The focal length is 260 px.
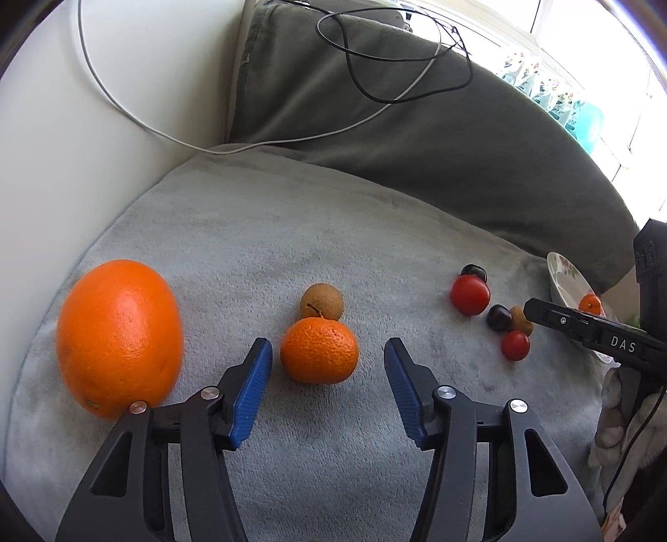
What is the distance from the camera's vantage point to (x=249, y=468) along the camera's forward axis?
3.39 inches

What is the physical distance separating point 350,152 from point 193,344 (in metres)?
0.269

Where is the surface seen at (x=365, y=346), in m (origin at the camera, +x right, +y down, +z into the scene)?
(0.021, 0.040, 0.147)

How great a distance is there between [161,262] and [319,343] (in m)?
0.119

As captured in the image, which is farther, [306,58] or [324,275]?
[306,58]

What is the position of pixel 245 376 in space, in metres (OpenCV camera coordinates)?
(-0.030, 0.036, 0.086)

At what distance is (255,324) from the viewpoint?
0.136m

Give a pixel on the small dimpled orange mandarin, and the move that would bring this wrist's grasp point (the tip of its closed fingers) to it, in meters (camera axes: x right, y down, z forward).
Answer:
(319,350), offset (-0.004, -0.003, -0.024)

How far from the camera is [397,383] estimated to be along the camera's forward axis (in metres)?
0.090

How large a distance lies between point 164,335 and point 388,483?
123 millimetres

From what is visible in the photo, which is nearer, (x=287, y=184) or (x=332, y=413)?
(x=332, y=413)

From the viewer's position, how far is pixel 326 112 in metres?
0.260

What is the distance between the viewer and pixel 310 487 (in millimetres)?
87

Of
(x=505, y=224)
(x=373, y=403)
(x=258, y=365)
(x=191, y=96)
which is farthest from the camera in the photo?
(x=505, y=224)

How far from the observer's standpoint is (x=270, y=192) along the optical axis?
0.718 feet

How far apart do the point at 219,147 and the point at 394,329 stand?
0.269 metres

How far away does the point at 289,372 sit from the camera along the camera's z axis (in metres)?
0.114

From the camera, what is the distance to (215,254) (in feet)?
0.525

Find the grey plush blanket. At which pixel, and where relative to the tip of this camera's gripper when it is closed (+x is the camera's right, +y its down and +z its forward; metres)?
(267,234), offset (-0.045, -0.067, 0.053)
